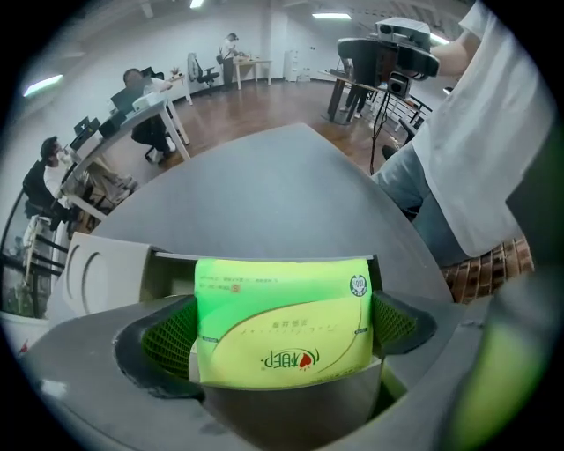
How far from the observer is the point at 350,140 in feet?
5.519

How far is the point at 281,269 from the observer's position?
0.087m

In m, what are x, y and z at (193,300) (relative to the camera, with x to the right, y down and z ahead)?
(-0.070, 0.058, 0.084)

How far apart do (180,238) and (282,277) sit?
6.32 inches

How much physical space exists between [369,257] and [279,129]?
313 mm

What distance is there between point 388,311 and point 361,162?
191.9 centimetres

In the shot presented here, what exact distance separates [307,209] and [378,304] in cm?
14.2

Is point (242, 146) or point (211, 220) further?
point (242, 146)

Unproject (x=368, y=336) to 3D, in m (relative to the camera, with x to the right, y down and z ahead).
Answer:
(0.061, 0.080, 0.070)

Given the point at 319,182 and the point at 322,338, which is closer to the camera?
the point at 322,338

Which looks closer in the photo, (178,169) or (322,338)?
(322,338)

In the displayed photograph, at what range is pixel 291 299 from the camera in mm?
77

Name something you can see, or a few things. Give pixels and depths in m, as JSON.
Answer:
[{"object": "pack", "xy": [280, 299], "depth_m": 0.076}]

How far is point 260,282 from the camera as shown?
0.079 metres

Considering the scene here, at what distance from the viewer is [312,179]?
0.212 m

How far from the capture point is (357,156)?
5.025ft

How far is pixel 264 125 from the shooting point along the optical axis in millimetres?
1651

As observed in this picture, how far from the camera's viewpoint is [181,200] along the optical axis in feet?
0.589
